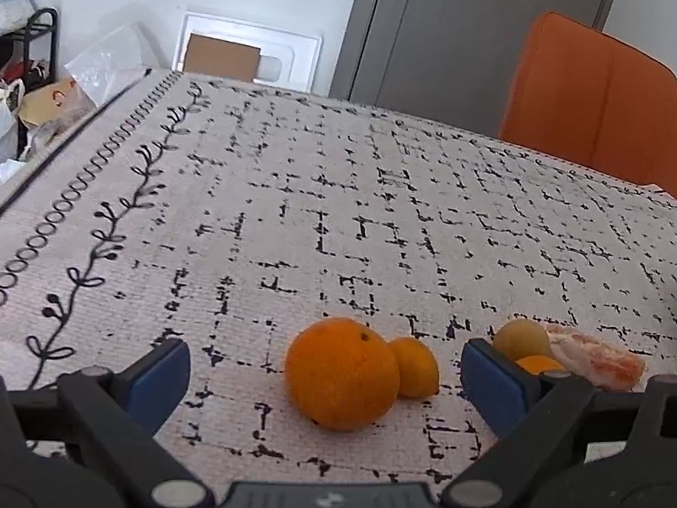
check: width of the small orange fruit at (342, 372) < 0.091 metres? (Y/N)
Y

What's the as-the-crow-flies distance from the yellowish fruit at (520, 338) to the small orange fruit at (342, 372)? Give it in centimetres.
10.0 centimetres

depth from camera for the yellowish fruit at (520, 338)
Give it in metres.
0.218 metres

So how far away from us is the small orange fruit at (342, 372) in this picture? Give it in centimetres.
16.4 centimetres

